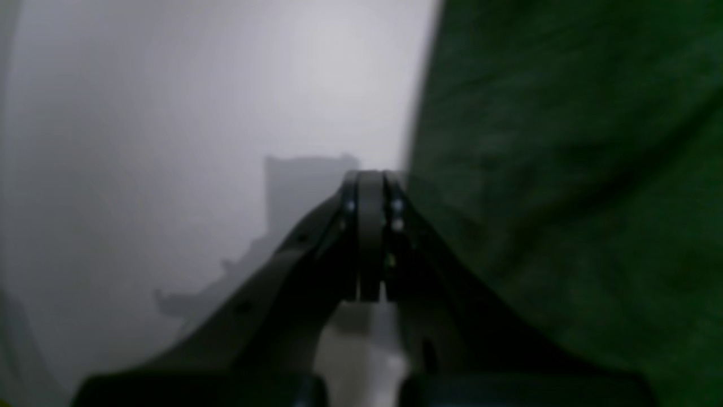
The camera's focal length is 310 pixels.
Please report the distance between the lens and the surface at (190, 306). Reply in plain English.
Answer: 165 mm, roughly.
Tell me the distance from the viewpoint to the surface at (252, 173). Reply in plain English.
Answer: Somewhere near 131 mm.
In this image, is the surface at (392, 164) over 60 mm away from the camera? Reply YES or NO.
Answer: YES
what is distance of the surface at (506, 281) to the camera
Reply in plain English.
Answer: The camera is 132 mm from the surface at (506, 281).
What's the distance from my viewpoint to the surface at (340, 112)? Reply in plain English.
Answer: Depth: 115 mm.
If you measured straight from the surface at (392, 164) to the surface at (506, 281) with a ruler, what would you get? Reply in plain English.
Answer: Looks like 71 mm.
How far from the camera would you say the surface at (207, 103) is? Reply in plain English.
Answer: Its depth is about 126 mm.
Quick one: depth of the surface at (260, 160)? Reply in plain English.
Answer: The depth is 128 mm.
